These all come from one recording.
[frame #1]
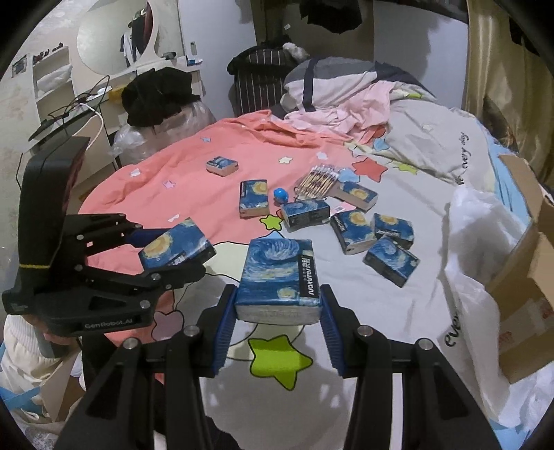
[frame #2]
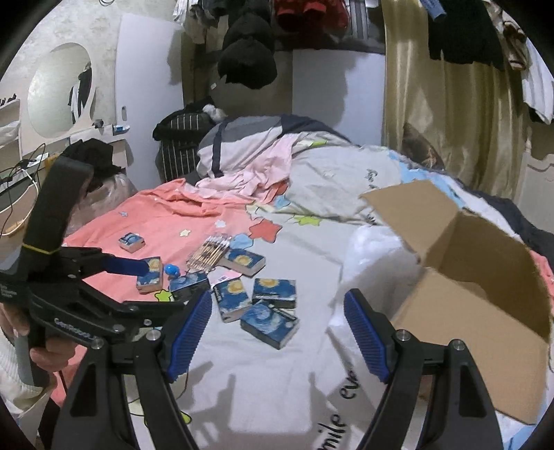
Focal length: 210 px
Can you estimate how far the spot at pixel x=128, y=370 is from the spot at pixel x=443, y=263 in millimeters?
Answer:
449
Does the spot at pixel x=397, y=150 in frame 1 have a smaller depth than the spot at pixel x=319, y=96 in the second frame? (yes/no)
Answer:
yes
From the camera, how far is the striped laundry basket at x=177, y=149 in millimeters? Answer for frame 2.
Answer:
953
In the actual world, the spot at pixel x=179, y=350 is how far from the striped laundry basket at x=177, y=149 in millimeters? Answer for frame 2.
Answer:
1124
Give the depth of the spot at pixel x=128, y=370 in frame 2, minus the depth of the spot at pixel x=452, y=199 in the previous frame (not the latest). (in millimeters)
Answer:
-238
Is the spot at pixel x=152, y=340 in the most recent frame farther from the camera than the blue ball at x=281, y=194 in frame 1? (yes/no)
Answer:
no
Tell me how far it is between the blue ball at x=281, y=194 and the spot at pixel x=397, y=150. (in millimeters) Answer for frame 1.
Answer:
363
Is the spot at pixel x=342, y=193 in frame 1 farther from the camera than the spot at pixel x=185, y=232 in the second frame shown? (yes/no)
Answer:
no
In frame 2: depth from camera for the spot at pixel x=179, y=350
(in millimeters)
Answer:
68
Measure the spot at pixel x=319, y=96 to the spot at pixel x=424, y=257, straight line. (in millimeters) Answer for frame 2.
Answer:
1383
